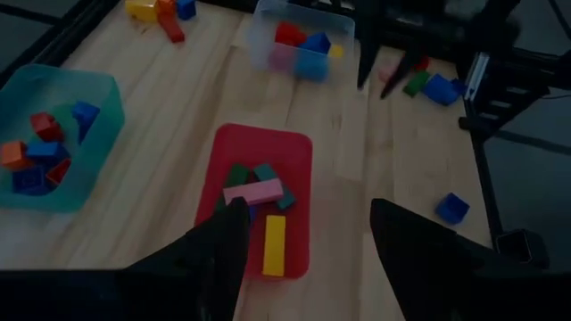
**Question:** Tell me the distance from the camera to the orange block at (x=16, y=161). I need it in metres. A rough figure will do. Answer in JSON.
**Answer:** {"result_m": 0.35}

**Question:** Tell me whether the jaws would still fall short of the small blue block at (x=452, y=208) once pushed 0.1 meters along their axis. Answer in JSON.
**Answer:** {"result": true}

**Question:** how far left-right is the orange block at (x=16, y=161) relative to the hand
I need it in metres. A rough figure will do. Answer in JSON. Use signs: + is right.
**Answer:** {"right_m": -0.34}

**Question:** How far left/right must the TCP travel to sit in line with the small blue block at (x=452, y=208), in metres? A rough figure will do. Answer in JSON. Use signs: + is right.
**Answer:** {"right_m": 0.23}

